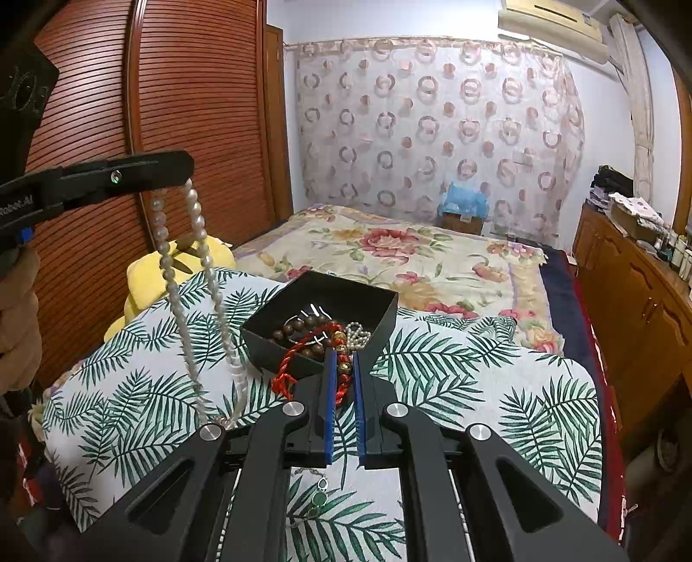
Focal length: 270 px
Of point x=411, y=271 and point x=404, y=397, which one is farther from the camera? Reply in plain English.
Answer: point x=411, y=271
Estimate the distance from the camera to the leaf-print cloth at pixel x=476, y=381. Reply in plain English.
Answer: The leaf-print cloth at pixel x=476, y=381 sits about 25.3 centimeters away.
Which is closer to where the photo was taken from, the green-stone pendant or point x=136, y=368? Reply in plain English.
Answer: The green-stone pendant is nearer the lens.
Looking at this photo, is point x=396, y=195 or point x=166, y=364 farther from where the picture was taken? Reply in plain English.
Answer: Point x=396, y=195, I'd say.
